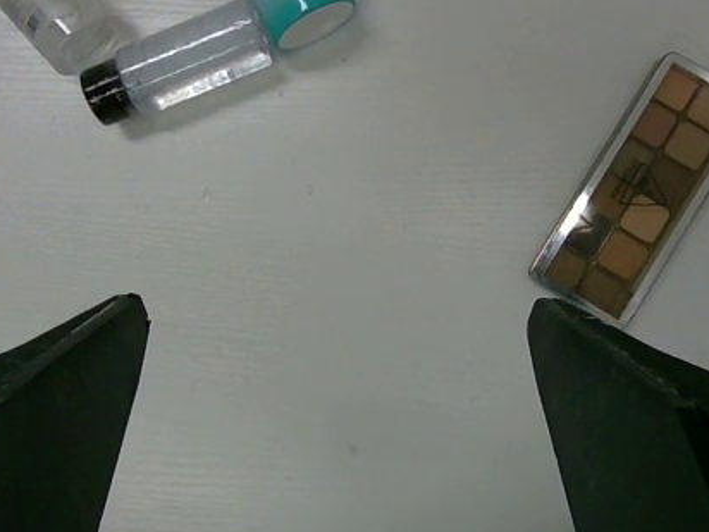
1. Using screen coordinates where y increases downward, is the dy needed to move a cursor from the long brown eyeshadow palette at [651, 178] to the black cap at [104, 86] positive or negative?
Negative
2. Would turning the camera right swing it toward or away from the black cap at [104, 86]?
Away from
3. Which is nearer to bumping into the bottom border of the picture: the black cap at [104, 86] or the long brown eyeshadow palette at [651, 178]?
The long brown eyeshadow palette
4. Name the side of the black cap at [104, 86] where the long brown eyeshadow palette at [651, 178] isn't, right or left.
Left
